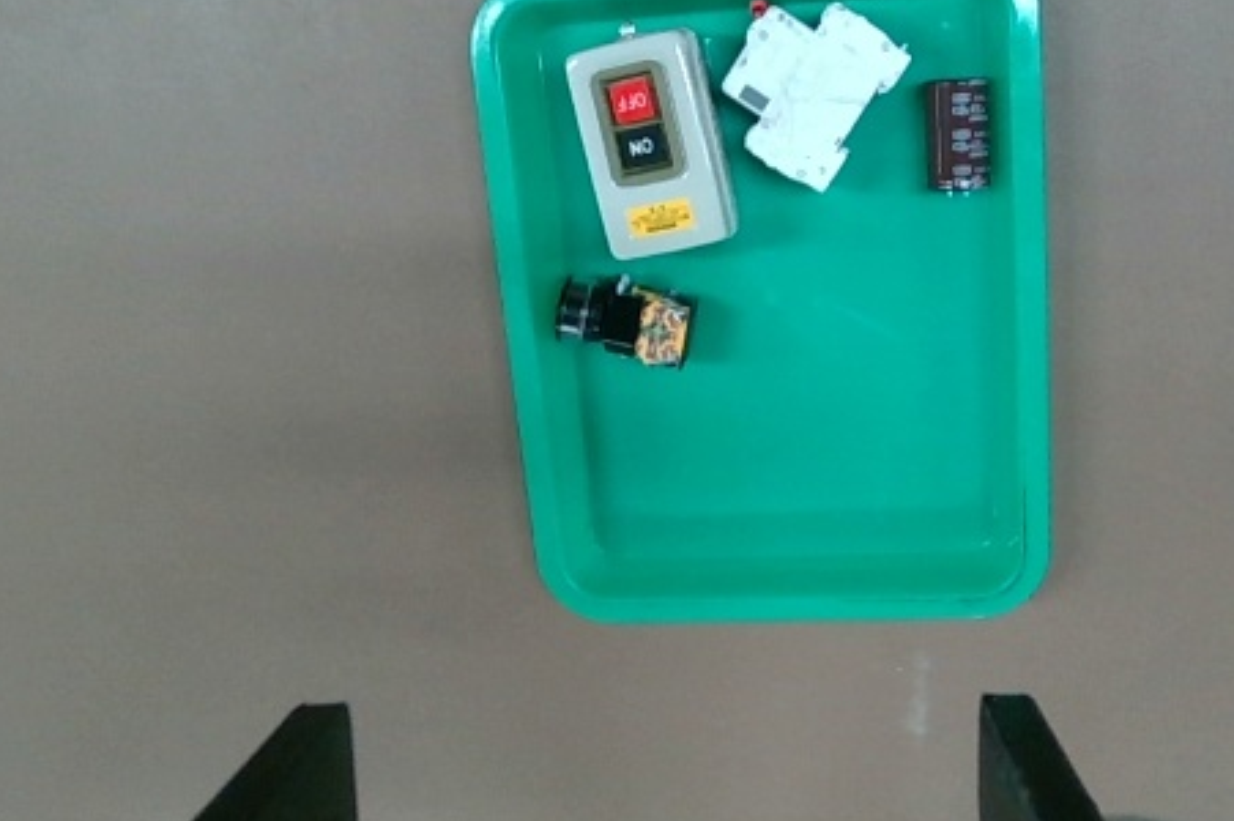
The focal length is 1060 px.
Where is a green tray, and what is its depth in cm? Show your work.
Position in the image: (844, 458)
Edge pixels: (503, 295), (1047, 270)
Size in pixels = sqrt((1047 - 503)**2 + (295 - 270)**2) = 545 px
Real size ~ 26.0 cm
Distance = focal length * real size / size in pixels = 1060 * 26.0 / 545 = 50.6 cm
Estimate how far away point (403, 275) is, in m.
0.558
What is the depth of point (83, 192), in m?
0.570
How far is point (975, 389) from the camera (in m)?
0.534
